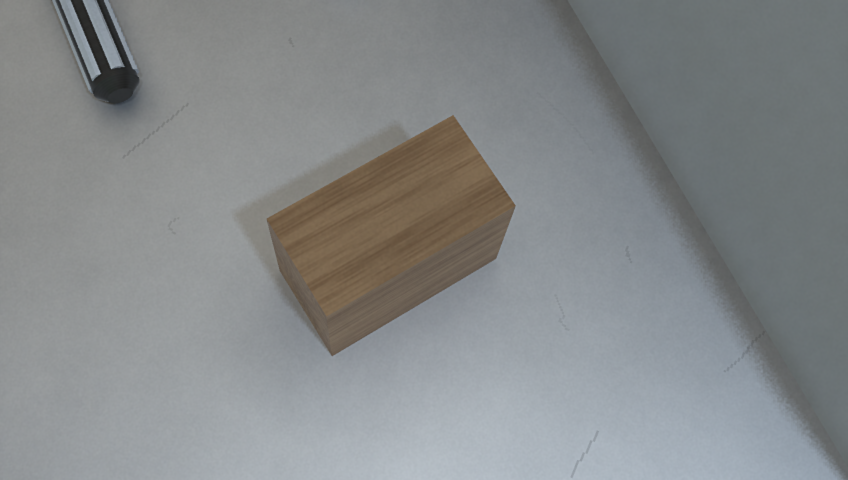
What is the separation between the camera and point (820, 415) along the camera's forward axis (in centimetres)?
28.8

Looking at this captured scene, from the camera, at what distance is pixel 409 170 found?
26.1cm

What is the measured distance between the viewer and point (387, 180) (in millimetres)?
260

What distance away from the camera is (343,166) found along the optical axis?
30.6 centimetres

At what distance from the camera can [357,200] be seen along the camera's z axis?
0.847 feet

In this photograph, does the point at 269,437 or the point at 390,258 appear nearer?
the point at 390,258

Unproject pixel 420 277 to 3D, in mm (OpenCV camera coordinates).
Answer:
(-1, 9, 268)

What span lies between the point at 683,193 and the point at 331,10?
116mm

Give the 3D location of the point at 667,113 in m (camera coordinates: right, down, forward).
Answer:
(0.067, -0.035, 0.297)

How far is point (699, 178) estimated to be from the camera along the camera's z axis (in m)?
0.295

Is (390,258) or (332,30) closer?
(390,258)

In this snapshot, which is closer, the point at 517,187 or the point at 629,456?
the point at 629,456

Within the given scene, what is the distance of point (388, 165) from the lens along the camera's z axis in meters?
0.261

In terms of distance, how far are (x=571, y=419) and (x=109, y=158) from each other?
146mm

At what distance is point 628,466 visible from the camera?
0.283 meters

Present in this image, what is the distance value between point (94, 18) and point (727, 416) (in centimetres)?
20.4

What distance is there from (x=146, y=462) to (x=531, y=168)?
5.18 inches
